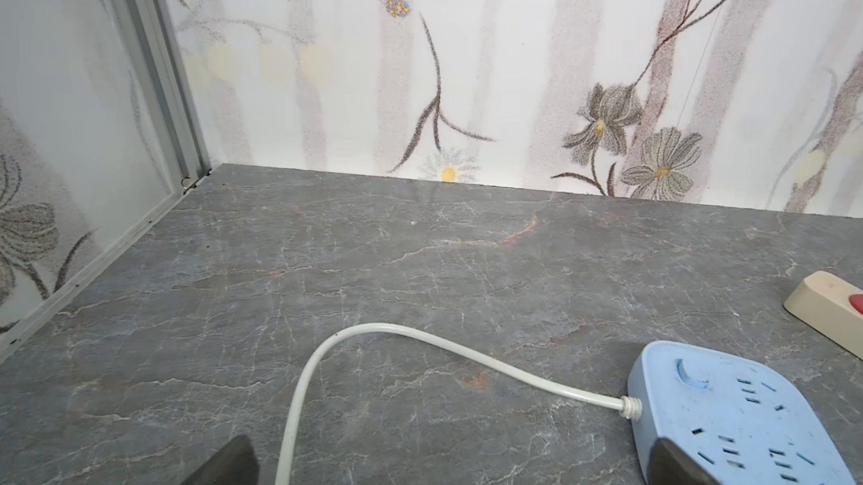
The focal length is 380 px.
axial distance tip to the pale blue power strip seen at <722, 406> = 8.4 centimetres
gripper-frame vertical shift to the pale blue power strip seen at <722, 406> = Down by 7.8 centimetres
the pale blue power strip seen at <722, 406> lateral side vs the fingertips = Right
